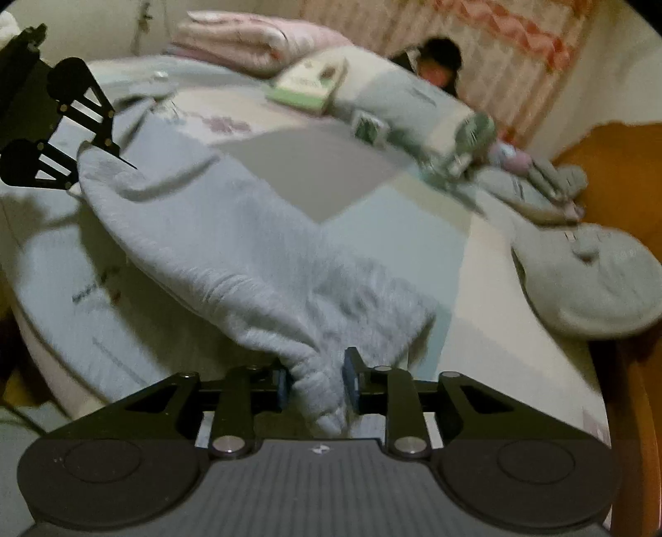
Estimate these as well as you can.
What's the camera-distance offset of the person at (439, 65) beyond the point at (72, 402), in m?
0.858m

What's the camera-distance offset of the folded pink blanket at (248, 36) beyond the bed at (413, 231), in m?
0.463m

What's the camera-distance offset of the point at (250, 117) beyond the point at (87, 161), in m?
0.393m

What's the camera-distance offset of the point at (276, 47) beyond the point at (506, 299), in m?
0.477m

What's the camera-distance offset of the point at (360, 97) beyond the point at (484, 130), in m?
0.243m

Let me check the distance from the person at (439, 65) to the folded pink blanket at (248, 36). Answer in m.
0.795m

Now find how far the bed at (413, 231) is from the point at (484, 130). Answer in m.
0.305m

